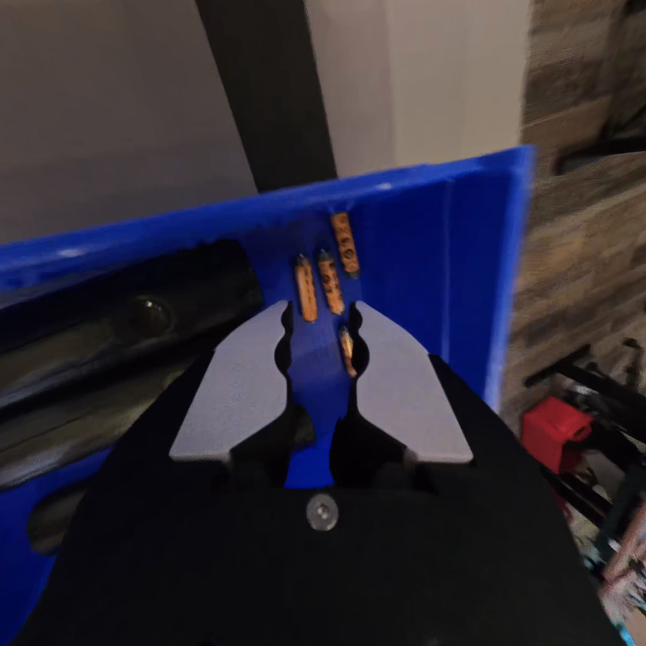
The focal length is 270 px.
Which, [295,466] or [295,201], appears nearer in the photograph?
[295,201]

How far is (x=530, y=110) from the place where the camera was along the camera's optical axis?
1.032 metres

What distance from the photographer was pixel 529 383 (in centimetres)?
177.1

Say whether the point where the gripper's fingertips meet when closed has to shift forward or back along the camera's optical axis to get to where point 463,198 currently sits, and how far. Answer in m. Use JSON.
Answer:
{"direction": "back", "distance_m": 0.046}

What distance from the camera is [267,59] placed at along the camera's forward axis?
0.424 ft

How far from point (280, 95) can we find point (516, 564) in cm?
18.7

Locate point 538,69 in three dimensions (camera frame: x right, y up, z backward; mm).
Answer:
(775, 913, -975)

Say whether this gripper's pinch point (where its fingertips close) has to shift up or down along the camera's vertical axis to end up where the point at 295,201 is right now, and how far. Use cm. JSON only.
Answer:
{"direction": "up", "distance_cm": 1.9}

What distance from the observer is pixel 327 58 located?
13.7 cm

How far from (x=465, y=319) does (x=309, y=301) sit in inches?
3.54

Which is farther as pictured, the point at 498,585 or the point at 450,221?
the point at 450,221

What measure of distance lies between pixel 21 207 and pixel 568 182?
5.843ft

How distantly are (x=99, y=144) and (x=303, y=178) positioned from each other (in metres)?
0.095

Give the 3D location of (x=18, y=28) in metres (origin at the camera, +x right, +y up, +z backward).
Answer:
(-0.114, 0.110, -0.101)

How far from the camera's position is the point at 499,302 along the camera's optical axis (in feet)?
0.334

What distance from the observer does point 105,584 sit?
0.041 metres

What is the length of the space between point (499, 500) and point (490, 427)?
0.019m

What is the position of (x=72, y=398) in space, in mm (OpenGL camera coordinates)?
(-131, -39, -141)

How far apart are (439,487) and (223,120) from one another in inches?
6.69

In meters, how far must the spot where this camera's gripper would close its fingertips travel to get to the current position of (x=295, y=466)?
0.150

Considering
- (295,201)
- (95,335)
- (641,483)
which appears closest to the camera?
(295,201)

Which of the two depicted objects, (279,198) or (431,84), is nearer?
(279,198)

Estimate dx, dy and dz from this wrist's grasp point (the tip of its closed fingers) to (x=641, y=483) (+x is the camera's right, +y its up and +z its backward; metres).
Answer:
(1.560, -0.798, -1.185)

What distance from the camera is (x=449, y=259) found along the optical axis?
11.5 centimetres

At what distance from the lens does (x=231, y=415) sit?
0.071 metres

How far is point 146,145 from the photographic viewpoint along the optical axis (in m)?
0.126

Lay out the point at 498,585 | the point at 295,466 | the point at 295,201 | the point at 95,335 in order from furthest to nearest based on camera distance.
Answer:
1. the point at 295,466
2. the point at 95,335
3. the point at 295,201
4. the point at 498,585
